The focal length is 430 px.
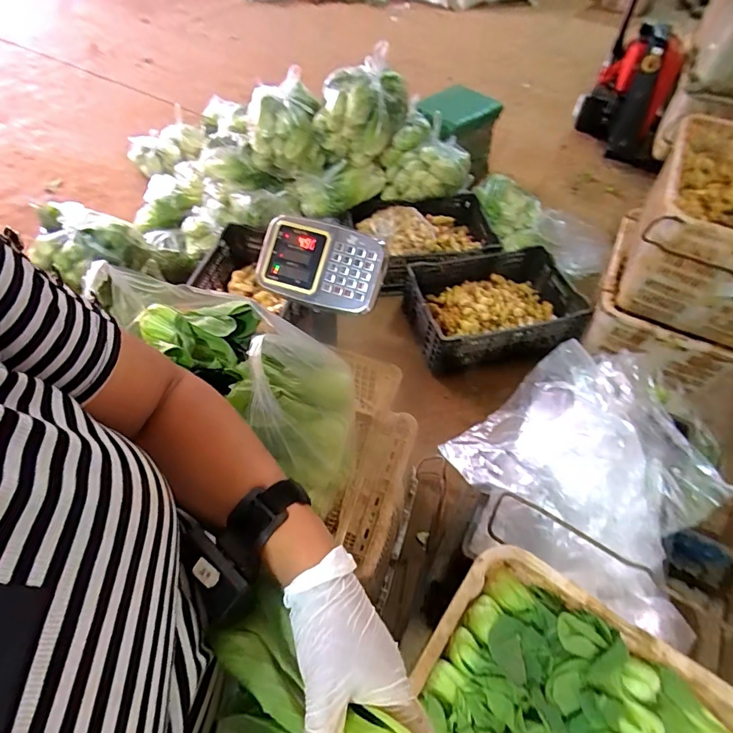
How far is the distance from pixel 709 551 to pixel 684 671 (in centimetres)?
62.7

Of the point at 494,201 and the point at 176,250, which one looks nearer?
the point at 176,250

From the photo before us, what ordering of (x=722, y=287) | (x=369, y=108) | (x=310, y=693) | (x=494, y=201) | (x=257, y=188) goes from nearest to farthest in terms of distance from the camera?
1. (x=310, y=693)
2. (x=722, y=287)
3. (x=369, y=108)
4. (x=257, y=188)
5. (x=494, y=201)

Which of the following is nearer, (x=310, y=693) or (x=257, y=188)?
(x=310, y=693)

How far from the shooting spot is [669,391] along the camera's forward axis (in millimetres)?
1371

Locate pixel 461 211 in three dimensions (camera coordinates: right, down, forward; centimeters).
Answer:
(41.9, -68.5, 191.4)

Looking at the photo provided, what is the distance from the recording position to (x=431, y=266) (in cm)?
173.8

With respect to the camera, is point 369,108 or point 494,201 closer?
point 369,108

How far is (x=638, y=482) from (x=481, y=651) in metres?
0.481

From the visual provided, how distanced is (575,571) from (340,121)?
65.32 inches

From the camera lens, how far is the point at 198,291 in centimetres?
69.4

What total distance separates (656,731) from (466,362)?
3.603 ft

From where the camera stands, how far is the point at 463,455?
107.0cm

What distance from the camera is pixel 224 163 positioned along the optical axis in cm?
176.9

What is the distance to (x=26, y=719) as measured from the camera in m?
0.166

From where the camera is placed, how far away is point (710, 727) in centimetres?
65.1

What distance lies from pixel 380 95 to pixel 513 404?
1262mm

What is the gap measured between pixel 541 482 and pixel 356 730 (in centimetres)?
78.5

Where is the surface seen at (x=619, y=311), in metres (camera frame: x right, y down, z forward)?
(0.809, -0.174, 1.382)

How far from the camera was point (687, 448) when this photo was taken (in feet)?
3.416

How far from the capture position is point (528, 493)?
951 mm

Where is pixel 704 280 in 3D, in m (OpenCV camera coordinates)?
(0.908, -0.232, 1.161)

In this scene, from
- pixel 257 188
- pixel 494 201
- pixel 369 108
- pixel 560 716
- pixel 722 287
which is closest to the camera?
pixel 560 716
